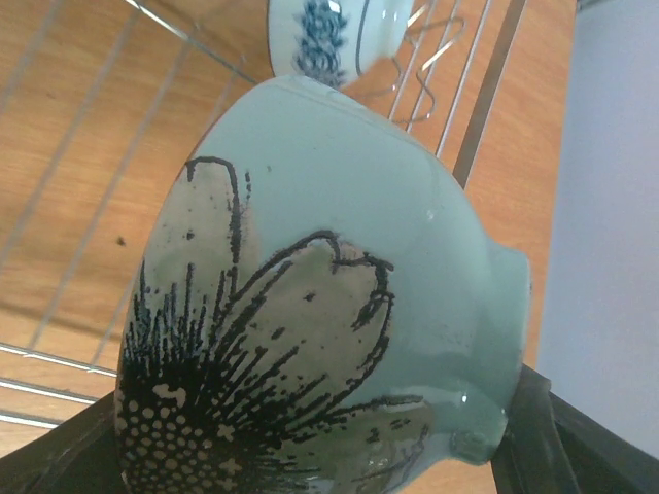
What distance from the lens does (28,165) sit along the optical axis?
220mm

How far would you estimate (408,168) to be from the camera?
0.075 meters

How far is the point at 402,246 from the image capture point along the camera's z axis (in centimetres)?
6.9

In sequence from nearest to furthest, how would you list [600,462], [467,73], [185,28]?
1. [600,462]
2. [185,28]
3. [467,73]

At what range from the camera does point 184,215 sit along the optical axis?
6.5cm

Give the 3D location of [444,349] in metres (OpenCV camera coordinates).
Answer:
(0.020, 0.018, 0.070)

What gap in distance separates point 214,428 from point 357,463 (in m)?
0.024

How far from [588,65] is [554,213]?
7.48 inches

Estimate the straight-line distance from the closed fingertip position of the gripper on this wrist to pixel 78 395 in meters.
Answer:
0.209

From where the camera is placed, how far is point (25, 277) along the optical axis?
22.0 centimetres

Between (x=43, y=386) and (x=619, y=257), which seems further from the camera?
(x=619, y=257)

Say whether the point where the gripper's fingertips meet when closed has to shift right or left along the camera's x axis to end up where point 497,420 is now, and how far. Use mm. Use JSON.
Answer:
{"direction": "right", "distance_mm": 30}

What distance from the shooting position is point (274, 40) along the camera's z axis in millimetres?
203

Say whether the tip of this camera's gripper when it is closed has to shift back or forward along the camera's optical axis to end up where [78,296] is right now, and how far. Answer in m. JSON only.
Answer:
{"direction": "forward", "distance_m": 0.138}

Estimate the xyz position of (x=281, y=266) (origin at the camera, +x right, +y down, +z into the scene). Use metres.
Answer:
(-0.007, 0.003, 0.064)

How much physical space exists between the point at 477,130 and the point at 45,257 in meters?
0.369

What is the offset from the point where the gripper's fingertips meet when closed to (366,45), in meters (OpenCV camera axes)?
(0.020, -0.139, 0.118)

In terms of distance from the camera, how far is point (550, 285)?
1.645 ft

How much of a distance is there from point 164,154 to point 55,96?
0.064 meters

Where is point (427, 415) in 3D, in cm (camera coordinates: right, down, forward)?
(1.7, 2.9, 6.8)

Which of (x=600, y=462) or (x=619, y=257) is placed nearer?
(x=600, y=462)

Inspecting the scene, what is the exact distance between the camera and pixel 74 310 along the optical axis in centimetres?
23.3

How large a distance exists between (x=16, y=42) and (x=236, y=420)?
0.840ft

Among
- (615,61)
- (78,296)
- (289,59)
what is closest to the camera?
(289,59)

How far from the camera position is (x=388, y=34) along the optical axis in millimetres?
217

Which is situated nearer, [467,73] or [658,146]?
[467,73]

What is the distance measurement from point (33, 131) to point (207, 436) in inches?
9.14
